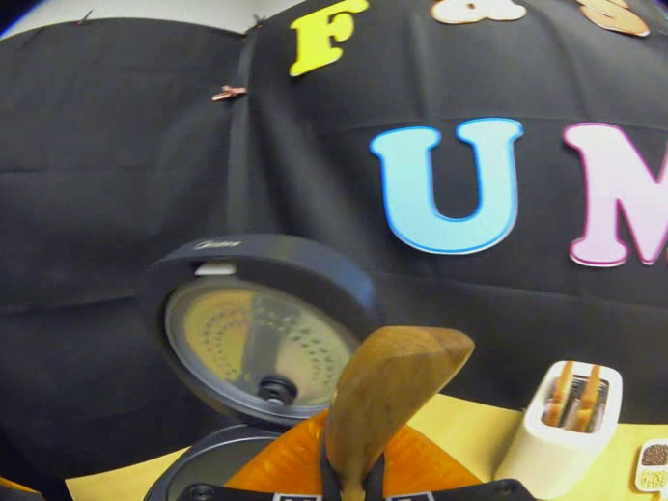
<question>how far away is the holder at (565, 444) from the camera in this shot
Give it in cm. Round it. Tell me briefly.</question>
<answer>Roughly 20 centimeters.</answer>
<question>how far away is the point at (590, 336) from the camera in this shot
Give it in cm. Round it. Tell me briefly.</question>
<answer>Roughly 43 centimeters.</answer>
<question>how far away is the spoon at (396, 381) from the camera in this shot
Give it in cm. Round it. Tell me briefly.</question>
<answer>Roughly 8 centimeters.</answer>
